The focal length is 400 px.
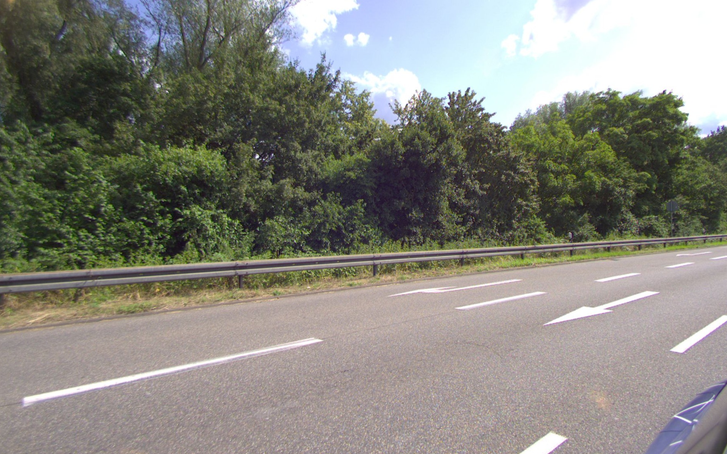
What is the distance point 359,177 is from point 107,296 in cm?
989

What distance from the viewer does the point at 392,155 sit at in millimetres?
15876

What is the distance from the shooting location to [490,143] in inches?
829

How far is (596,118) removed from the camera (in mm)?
39446

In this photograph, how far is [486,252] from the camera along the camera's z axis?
48.1 feet

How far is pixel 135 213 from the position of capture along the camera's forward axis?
1132 cm

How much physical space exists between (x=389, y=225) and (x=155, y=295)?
1117cm

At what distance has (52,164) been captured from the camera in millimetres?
16315

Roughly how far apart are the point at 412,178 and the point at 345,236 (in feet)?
14.3

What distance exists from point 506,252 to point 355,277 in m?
6.85

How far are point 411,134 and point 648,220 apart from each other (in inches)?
1021

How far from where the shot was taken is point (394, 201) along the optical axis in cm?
1653

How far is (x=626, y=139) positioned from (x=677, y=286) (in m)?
31.7

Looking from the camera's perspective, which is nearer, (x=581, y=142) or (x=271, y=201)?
(x=271, y=201)

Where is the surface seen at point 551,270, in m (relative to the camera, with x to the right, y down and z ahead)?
(6.57, 1.45, 14.00)

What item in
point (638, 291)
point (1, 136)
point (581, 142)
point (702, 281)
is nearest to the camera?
point (638, 291)

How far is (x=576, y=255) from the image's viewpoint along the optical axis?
60.7ft

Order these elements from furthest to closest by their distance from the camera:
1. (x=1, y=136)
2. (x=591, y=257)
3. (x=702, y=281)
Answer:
(x=591, y=257) → (x=1, y=136) → (x=702, y=281)

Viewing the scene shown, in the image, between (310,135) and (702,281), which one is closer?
(702,281)

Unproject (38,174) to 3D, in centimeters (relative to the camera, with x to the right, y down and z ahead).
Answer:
(-1244, -192, 1533)

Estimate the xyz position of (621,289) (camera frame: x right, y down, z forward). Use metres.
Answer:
(5.94, 1.37, 9.22)

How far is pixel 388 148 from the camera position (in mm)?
15810

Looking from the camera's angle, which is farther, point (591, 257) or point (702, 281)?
point (591, 257)
